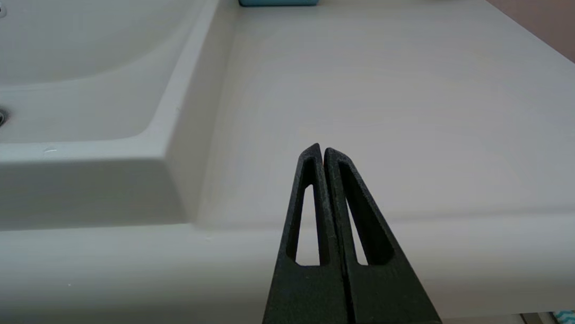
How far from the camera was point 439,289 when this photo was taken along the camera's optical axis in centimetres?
18.9

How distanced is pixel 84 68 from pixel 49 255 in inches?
13.54

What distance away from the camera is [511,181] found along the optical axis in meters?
0.23

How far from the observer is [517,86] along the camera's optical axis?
316 millimetres

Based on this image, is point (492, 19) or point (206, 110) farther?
point (492, 19)

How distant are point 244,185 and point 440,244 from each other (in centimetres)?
13.0

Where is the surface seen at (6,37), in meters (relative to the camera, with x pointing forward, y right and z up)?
(0.445, -0.355, 0.157)

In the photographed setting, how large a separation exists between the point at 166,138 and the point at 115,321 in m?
0.11

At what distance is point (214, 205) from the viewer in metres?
0.23

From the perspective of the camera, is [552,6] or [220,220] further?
[552,6]

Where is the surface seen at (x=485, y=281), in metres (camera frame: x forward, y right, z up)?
(0.189, 0.115, -0.069)

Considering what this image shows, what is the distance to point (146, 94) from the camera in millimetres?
402

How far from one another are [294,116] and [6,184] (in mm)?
195

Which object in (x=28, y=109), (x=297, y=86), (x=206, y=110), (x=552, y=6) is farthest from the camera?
(x=552, y=6)

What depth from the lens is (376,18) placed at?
43.8 cm

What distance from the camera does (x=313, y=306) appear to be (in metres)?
0.07

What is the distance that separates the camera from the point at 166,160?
0.586 ft

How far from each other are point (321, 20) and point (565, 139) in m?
0.30

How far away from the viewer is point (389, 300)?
69mm

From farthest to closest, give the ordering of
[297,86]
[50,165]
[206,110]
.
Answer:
[297,86]
[206,110]
[50,165]

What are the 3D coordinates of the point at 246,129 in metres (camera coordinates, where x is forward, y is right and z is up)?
(0.280, -0.033, 0.026)

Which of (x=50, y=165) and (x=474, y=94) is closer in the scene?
(x=50, y=165)

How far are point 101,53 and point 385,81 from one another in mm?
358
